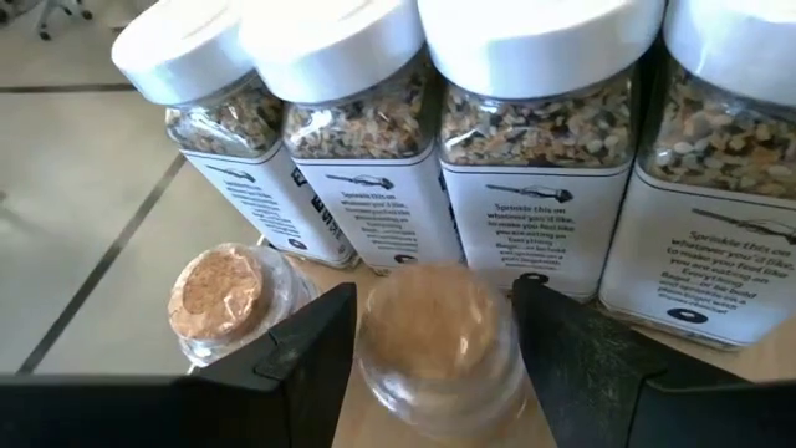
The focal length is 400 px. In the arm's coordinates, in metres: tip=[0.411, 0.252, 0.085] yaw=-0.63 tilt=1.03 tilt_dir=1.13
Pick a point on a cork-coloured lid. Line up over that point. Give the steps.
Cork-coloured lid: at (219, 304)
Where the gripper would land: (437, 298)
Error right in the picture ≈ -0.053 m
Error up in the picture ≈ -0.004 m
Picture right, in the arm's axes = (cos(yaw), sin(yaw)) = (cos(-0.63), sin(-0.63)) = (0.808, -0.589)
Picture up, in the arm's axes = (-sin(yaw), cos(yaw)) = (0.589, 0.808)
Move = error right · picture right + error up · picture up = -0.053 · (0.808, -0.589) + (-0.004) · (0.589, 0.808) = (-0.045, 0.028) m
New position = tip + move = (0.411, 0.252) + (-0.045, 0.028) = (0.366, 0.280) m
Distance to move = √((-0.045)² + 0.028²) = 0.053 m
Lined up before moving (within 0.02 m)? 0.053 ≥ 0.02, so no
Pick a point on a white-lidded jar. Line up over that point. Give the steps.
White-lidded jar: at (336, 50)
Where the gripper would land: (437, 298)
Error right in the picture ≈ -0.002 m
Error up in the picture ≈ 0.022 m
Picture right, in the arm's axes = (cos(yaw), sin(yaw)) = (cos(-0.63), sin(-0.63)) = (0.808, -0.589)
Picture up, in the arm's axes = (-sin(yaw), cos(yaw)) = (0.589, 0.808)
Move = error right · picture right + error up · picture up = -0.002 · (0.808, -0.589) + 0.022 · (0.589, 0.808) = (0.011, 0.019) m
New position = tip + move = (0.411, 0.252) + (0.011, 0.019) = (0.422, 0.271) m
Distance to move = √(0.011² + 0.019²) = 0.022 m
Lined up before moving (within 0.02 m)? 0.022 ≥ 0.02, so no
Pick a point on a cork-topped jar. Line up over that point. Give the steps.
Cork-topped jar: at (239, 290)
Where the gripper would land: (437, 298)
Error right in the picture ≈ -0.048 m
Error up in the picture ≈ 0.000 m
Picture right, in the arm's axes = (cos(yaw), sin(yaw)) = (cos(-0.63), sin(-0.63)) = (0.808, -0.589)
Picture up, in the arm's axes = (-sin(yaw), cos(yaw)) = (0.589, 0.808)
Move = error right · picture right + error up · picture up = -0.048 · (0.808, -0.589) + 0.000 · (0.589, 0.808) = (-0.039, 0.028) m
New position = tip + move = (0.411, 0.252) + (-0.039, 0.028) = (0.372, 0.280) m
Distance to move = √((-0.039)² + 0.028²) = 0.048 m
Lined up before moving (within 0.02 m)? 0.048 ≥ 0.02, so no
